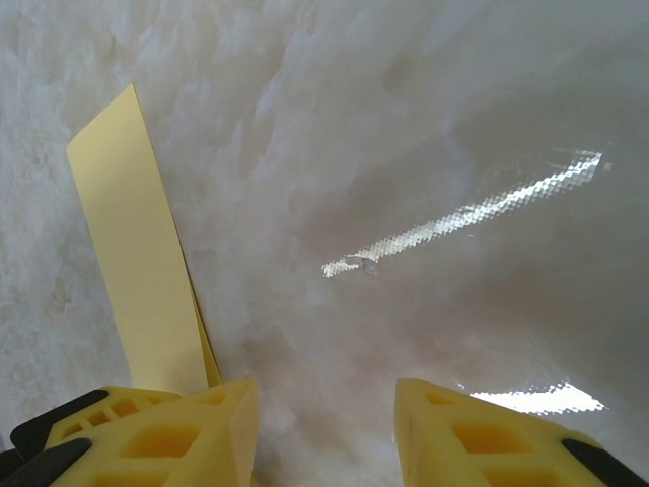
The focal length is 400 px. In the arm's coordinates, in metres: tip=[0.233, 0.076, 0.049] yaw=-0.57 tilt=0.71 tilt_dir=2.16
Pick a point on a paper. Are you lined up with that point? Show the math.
Paper: at (116, 172)
Spot straight below the gripper: (409, 339)
Error right in the picture ≈ -0.183 m
Error up in the picture ≈ 0.054 m
Picture right, in the arm's axes = (cos(yaw), sin(yaw)) = (cos(-0.57), sin(-0.57)) = (0.842, -0.540)
Picture up, in the arm's axes = (-sin(yaw), cos(yaw)) = (0.540, 0.842)
Move = error right · picture right + error up · picture up = -0.183 · (0.842, -0.540) + 0.054 · (0.540, 0.842) = (-0.125, 0.144) m
New position = tip + move = (0.233, 0.076) + (-0.125, 0.144) = (0.108, 0.220) m
Length of the move = √((-0.125)² + 0.144²) = 0.191 m
Lined up (within 0.02 m)? 0.191 ≥ 0.02, so no
